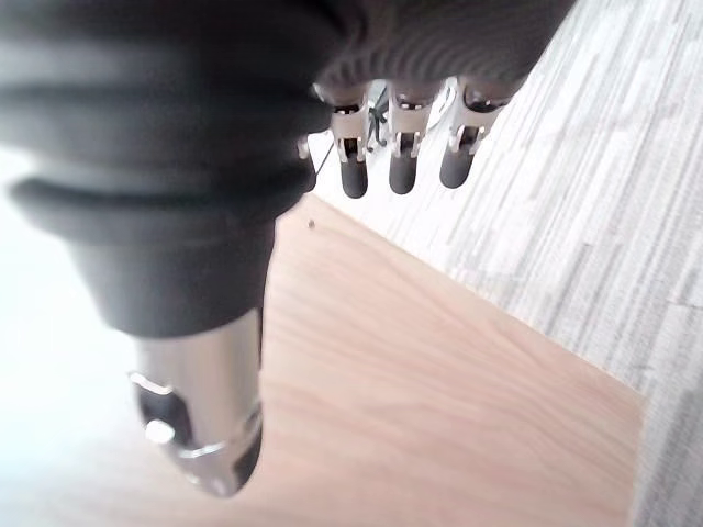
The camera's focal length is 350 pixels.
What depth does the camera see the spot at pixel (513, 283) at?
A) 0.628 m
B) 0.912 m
B
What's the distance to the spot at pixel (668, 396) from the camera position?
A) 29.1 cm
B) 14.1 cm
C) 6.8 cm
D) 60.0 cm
D
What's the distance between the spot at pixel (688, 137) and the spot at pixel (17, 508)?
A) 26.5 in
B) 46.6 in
B
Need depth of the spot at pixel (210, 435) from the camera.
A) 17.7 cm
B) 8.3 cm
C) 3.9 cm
B
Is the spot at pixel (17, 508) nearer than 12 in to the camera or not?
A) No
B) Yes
B
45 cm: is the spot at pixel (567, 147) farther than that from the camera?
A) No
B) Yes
B
